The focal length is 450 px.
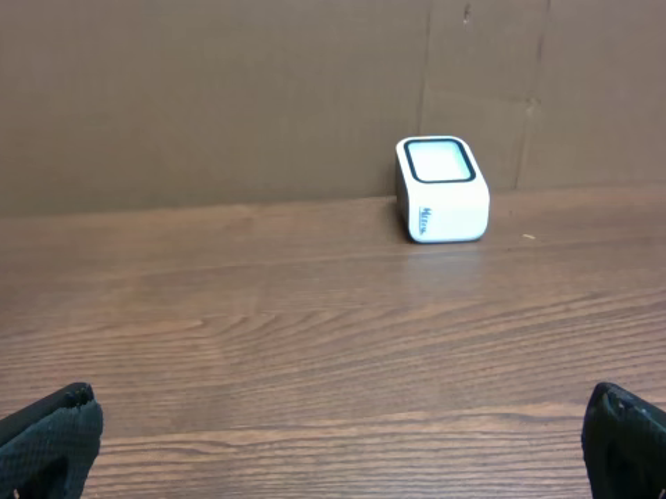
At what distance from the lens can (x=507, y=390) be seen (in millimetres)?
327

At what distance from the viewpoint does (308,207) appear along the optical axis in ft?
2.000

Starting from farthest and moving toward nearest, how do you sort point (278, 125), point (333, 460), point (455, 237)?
point (278, 125), point (455, 237), point (333, 460)

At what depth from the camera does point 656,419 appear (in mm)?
70

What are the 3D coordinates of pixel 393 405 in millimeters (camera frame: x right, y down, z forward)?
(42, 109, 315)

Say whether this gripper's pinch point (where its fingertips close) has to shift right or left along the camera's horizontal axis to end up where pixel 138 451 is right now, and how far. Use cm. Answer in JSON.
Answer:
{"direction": "left", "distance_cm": 12.2}

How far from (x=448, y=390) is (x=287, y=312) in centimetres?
15.5

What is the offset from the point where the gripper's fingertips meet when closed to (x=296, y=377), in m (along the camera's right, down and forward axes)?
(-0.024, 0.063, 0.244)

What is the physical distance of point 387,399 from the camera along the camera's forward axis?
0.320 metres

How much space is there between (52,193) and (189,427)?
477 mm

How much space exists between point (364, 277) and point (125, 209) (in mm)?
383

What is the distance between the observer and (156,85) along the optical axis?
555 mm

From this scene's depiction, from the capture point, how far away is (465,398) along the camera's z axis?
32.1 centimetres

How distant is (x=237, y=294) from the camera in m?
0.435

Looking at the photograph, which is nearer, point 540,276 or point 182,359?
point 182,359

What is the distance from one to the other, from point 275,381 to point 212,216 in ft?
1.023

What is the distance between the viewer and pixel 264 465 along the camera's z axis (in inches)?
10.87

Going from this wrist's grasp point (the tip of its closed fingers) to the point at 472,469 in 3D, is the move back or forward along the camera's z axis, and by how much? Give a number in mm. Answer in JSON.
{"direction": "forward", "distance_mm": 178}

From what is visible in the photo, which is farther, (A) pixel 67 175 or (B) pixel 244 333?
(A) pixel 67 175

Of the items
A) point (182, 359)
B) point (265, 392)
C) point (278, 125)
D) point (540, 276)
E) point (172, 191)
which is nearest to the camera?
point (265, 392)

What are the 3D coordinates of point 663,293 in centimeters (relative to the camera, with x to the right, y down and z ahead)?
(30.9, 4.1, 42.6)

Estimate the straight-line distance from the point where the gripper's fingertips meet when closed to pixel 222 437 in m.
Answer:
0.228

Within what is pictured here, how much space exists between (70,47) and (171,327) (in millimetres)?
380

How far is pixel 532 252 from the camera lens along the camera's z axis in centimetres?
49.4

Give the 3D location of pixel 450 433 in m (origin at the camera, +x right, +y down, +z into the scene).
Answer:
(0.076, 0.120, 0.295)

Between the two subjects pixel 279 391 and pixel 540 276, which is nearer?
pixel 279 391

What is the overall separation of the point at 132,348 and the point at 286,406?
0.483 ft
